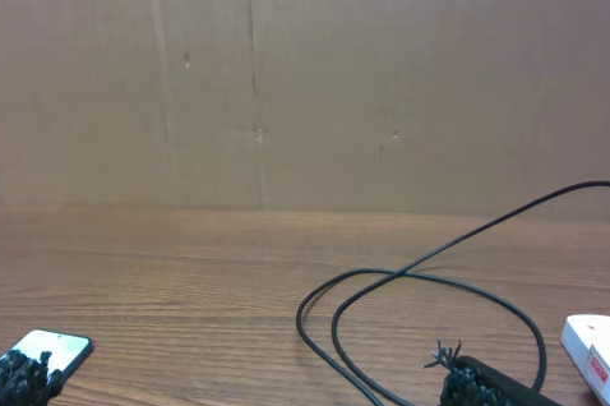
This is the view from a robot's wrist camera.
### Camera view: the phone at (70,346) left or right of the gripper? Tell me briefly.
Confirmed: left.

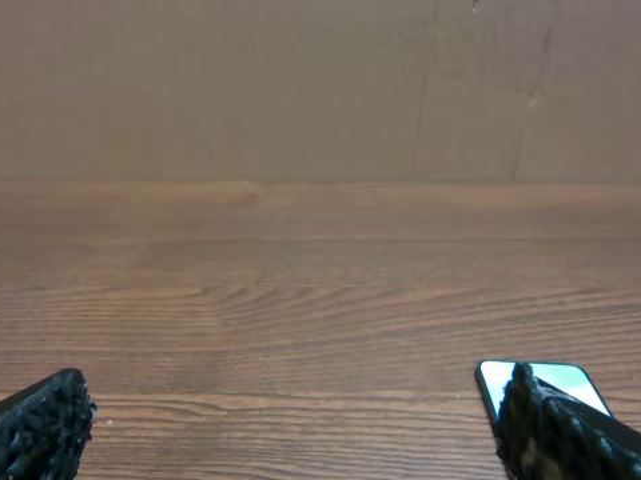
### Camera view: the phone at (564,375) left or right of the gripper? Tell me briefly.
Confirmed: right.

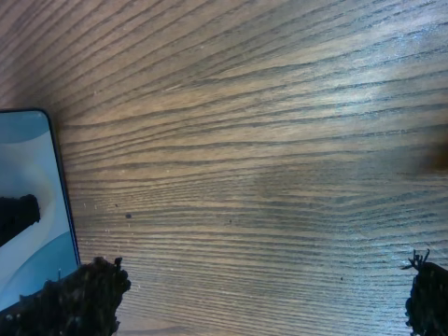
### Camera view: the phone at (26,255) left or right of the gripper? Tell me briefly.
Confirmed: left.

